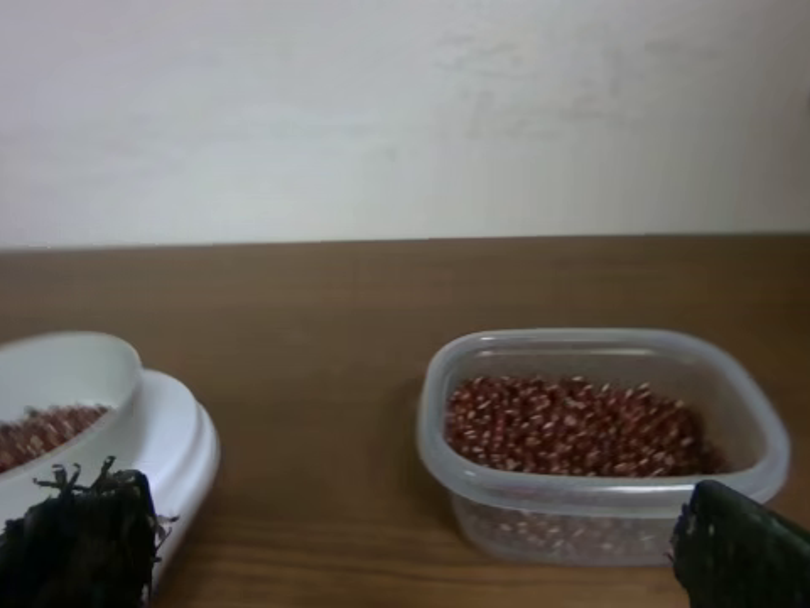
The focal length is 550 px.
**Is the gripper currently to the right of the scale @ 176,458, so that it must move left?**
yes

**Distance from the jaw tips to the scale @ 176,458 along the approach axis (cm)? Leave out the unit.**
15.9

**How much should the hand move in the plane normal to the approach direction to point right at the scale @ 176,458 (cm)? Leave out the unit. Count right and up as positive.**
[-13.4, -12.6]

